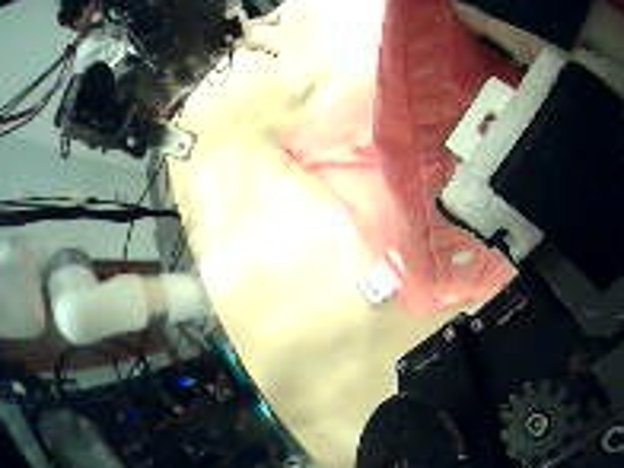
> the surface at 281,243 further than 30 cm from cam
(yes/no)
yes
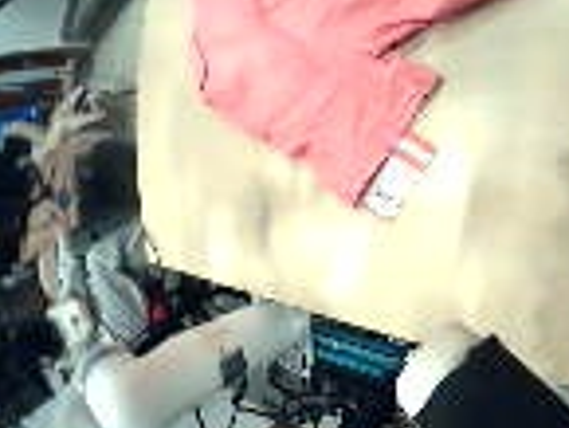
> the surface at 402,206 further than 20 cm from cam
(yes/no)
yes
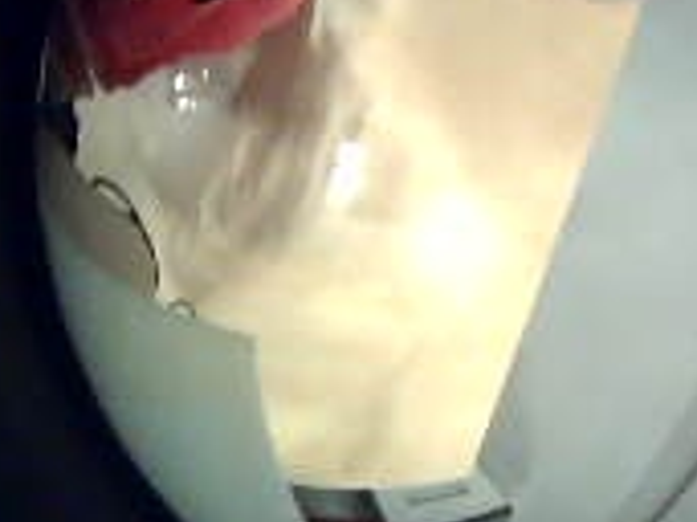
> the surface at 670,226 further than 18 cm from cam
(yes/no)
yes
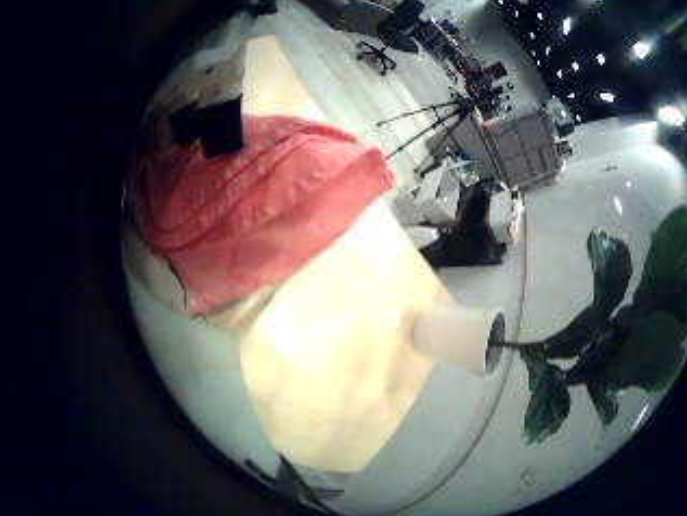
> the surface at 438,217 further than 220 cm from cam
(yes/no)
no
